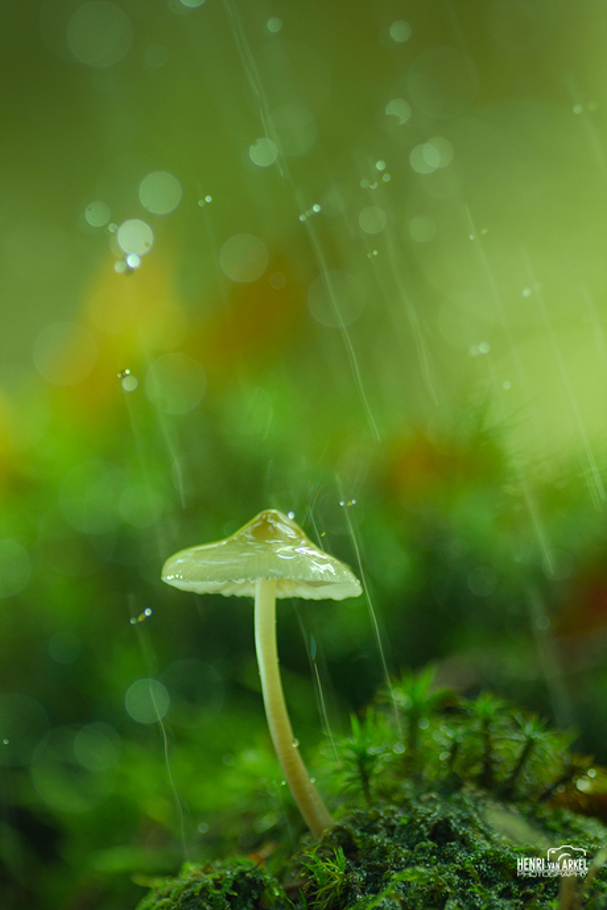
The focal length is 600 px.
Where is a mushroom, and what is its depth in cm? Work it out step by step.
Position in the image: (265, 580)
Opposite edges: (252, 520), (316, 836)
Span in pixels = √((316 - 252)² + (836 - 520)²) = 322 px
True span ≈ 3.5 cm
Depth = focal length × true span / span in pixels = 600 × 3.5 / 322 = 6.5 cm
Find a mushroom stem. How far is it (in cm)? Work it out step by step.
Position in the image: (279, 712)
Opposite edges: (257, 580), (316, 836)
Span in pixels = √((316 - 257)² + (836 - 580)²) = 263 px
True span ≈ 2.9 cm
Depth = focal length × true span / span in pixels = 600 × 2.9 / 263 = 6.6 cm
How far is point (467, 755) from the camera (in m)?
0.073
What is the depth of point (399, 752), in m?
0.074
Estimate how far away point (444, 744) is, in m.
0.074
